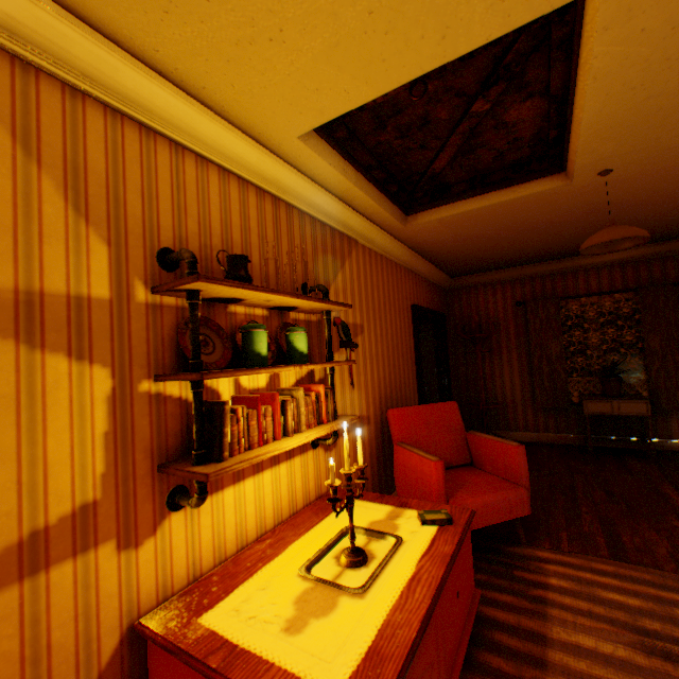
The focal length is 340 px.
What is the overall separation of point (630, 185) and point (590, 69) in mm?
2013

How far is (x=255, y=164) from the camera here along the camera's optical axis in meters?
2.29

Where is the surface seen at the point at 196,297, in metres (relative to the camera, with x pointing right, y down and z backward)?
(-0.69, -0.20, -1.63)

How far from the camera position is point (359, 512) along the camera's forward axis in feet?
7.70

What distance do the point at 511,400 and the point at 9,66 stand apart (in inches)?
279

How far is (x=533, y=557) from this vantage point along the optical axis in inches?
108

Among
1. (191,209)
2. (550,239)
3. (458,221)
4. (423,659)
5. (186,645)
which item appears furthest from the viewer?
(550,239)

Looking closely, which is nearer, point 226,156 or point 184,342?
point 184,342

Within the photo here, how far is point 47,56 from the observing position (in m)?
1.35

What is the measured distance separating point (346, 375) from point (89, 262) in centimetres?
220

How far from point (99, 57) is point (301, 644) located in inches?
101

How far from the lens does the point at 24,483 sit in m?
1.22

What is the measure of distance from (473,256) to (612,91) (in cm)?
342

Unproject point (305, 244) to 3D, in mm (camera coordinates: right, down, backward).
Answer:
(-286, -788, -2816)

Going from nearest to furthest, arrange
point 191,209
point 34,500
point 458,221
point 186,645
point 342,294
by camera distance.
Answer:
point 34,500
point 186,645
point 191,209
point 342,294
point 458,221

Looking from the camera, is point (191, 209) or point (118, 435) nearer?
point (118, 435)

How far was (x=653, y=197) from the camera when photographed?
141 inches

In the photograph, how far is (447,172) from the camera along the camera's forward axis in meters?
3.23

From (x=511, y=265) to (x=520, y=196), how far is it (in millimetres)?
3157

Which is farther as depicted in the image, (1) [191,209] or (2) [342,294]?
(2) [342,294]

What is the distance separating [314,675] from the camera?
1164 millimetres

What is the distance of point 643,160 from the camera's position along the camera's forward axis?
2811 millimetres

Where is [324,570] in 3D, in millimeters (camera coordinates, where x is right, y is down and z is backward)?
(-79, 1179, -1735)
